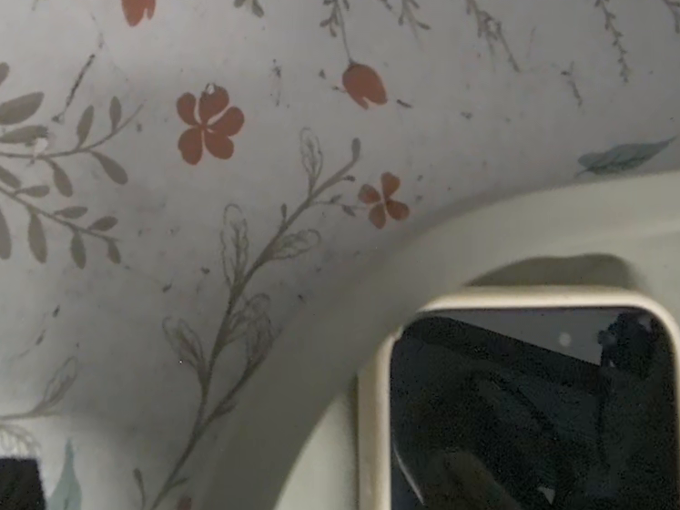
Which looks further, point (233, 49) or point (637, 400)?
point (637, 400)

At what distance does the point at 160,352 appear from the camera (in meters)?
0.14

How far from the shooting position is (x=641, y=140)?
0.17m

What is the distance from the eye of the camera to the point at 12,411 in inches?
4.95

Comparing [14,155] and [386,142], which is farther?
[386,142]

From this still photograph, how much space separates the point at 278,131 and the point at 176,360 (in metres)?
0.05

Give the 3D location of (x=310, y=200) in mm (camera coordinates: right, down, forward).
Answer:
(-8, -12, 145)

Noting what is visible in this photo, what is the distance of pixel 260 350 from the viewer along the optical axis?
0.14m

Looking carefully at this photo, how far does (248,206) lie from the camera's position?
14.0 centimetres

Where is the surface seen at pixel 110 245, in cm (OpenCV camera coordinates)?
(-5.1, -0.2, 13.0)

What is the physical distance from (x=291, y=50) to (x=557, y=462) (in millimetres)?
103

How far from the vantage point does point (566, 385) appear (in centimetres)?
15.2

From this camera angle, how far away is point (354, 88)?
5.80 inches

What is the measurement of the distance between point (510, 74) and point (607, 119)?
2.9 cm

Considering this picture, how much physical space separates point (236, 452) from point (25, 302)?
0.07 meters

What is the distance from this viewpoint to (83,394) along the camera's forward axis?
0.428 feet

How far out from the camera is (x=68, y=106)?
0.409 ft

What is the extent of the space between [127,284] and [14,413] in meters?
0.03

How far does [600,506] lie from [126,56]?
139mm

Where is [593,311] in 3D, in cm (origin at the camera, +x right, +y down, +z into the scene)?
(5.4, 1.0, 15.4)
